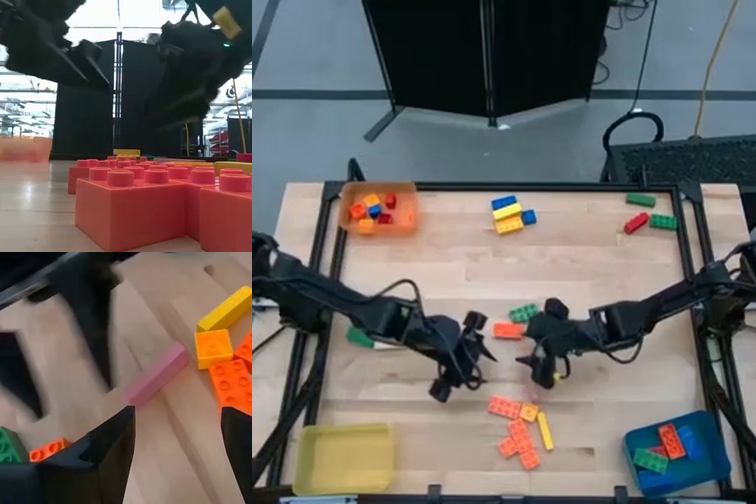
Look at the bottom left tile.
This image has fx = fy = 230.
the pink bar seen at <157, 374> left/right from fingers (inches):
left 0.5
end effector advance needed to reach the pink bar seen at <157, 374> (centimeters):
10.1
